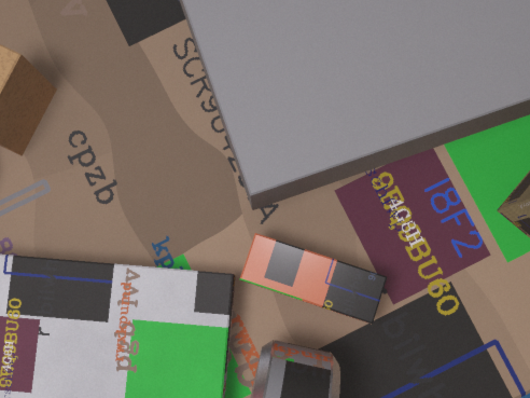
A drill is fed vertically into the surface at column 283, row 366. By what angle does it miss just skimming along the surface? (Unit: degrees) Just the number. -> 36
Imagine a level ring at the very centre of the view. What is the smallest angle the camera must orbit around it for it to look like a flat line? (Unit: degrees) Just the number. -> 83
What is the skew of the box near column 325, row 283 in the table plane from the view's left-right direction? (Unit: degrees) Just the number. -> 18
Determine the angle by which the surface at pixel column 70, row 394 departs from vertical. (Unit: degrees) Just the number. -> 90
